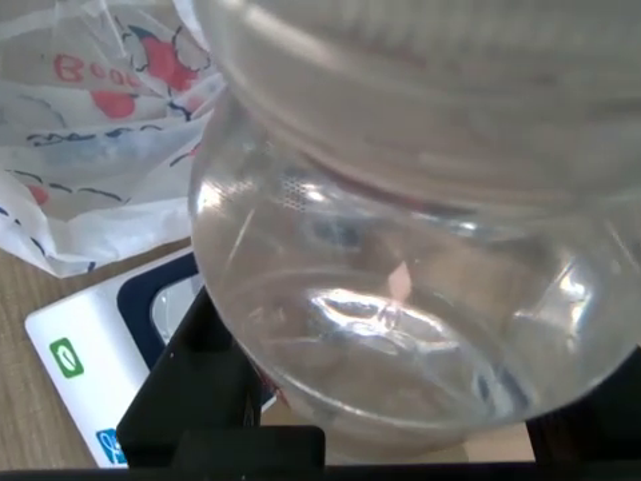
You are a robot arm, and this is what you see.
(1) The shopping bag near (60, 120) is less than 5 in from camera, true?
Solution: no
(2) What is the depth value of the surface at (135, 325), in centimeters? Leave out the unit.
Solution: 18.6
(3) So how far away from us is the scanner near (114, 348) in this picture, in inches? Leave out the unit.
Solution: 7.0
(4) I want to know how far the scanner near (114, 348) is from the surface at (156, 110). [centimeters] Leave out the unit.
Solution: 18.5
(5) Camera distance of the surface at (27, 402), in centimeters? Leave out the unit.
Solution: 20.2
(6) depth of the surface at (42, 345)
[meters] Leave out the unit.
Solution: 0.200
